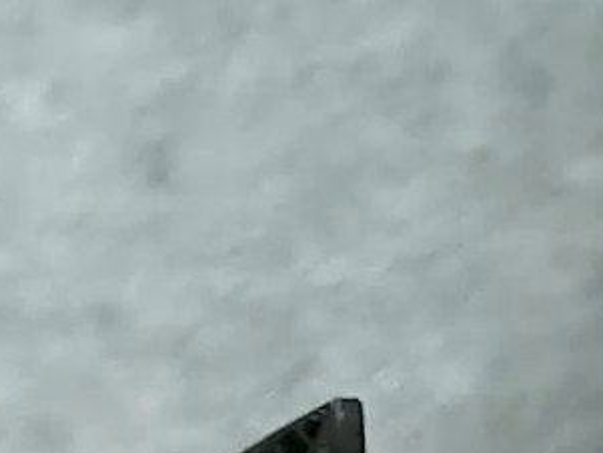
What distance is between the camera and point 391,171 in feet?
0.627

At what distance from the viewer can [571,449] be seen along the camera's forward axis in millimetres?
207

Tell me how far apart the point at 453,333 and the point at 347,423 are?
8.3 centimetres

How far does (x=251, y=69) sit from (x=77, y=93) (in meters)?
0.036

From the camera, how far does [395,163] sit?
190 millimetres

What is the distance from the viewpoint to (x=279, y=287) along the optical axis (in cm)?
20.3

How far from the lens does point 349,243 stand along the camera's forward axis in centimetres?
19.8

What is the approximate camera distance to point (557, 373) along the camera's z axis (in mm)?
202

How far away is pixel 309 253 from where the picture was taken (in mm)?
200

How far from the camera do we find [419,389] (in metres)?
0.207

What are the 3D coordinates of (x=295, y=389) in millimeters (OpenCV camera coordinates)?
(-1, 38, 210)

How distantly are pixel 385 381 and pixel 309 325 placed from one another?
2.2 cm

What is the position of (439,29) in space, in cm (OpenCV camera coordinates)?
(2.7, -3.9, 18.0)

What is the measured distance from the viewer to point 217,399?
213 mm

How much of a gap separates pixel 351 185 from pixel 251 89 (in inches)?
1.11

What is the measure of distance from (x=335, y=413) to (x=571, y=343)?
9.4cm

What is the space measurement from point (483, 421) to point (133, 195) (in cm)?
9.4

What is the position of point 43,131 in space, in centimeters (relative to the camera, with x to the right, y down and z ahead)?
(-5.3, -1.9, 19.7)
